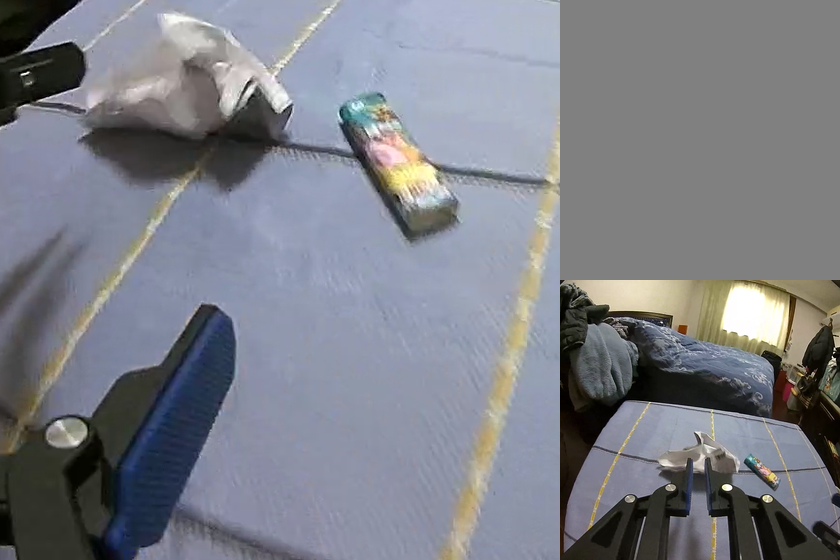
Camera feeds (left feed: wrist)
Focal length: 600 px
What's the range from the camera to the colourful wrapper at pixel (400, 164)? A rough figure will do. roughly 23 cm
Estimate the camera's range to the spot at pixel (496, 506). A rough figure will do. roughly 16 cm
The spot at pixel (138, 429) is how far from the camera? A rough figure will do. roughly 9 cm
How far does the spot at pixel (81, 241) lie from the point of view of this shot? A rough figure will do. roughly 26 cm
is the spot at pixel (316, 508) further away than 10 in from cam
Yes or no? no
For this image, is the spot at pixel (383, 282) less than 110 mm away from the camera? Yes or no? no
